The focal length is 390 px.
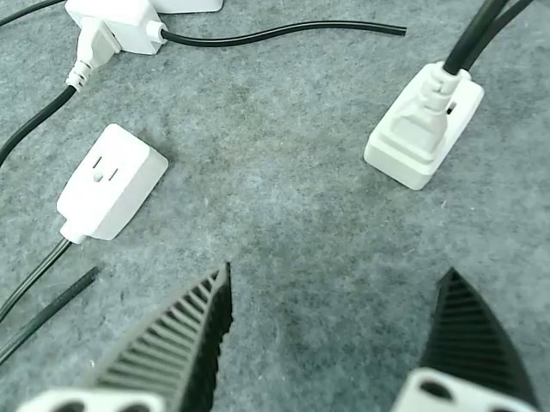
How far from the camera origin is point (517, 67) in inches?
6.64

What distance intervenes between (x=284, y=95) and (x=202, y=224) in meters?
0.074

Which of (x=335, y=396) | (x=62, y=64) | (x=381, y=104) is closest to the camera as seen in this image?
(x=335, y=396)

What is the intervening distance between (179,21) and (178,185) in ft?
0.332

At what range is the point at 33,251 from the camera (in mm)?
196

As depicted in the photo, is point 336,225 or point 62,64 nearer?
point 336,225

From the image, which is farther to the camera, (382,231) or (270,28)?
(270,28)

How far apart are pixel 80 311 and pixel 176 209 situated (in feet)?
0.213

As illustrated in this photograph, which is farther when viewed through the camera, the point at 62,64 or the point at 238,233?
the point at 62,64

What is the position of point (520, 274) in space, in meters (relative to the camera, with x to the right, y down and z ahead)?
(0.094, 0.025, 0.147)

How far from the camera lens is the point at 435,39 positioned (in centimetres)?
18.1

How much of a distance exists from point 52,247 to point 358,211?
0.151 m

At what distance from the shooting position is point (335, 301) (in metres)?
0.158

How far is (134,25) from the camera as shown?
0.671 feet

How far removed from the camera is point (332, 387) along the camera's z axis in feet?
0.492

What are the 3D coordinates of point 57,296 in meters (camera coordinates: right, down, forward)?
(-0.103, 0.042, 0.186)

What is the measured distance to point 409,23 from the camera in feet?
0.611

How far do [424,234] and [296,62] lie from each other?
104 millimetres

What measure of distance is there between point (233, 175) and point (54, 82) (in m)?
0.130

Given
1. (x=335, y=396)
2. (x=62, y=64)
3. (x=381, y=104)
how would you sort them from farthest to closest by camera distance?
(x=62, y=64) → (x=381, y=104) → (x=335, y=396)

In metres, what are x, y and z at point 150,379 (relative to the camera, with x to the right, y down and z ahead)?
(-0.027, 0.038, 0.087)

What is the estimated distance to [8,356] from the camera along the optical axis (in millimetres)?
180

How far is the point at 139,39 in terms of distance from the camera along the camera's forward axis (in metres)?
0.212
